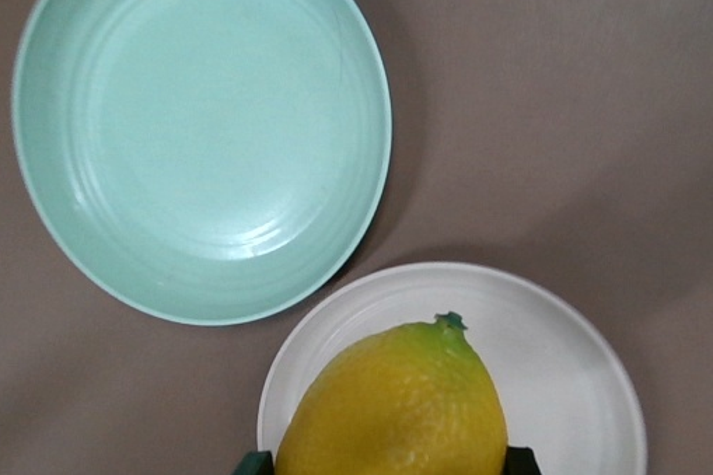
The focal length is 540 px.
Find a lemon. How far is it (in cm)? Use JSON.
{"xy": [390, 465], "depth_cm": 12.3}
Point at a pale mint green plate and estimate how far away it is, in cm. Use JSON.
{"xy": [199, 121], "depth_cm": 27.4}
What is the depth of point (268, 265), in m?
0.271
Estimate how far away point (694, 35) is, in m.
0.237
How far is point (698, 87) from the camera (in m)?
0.240
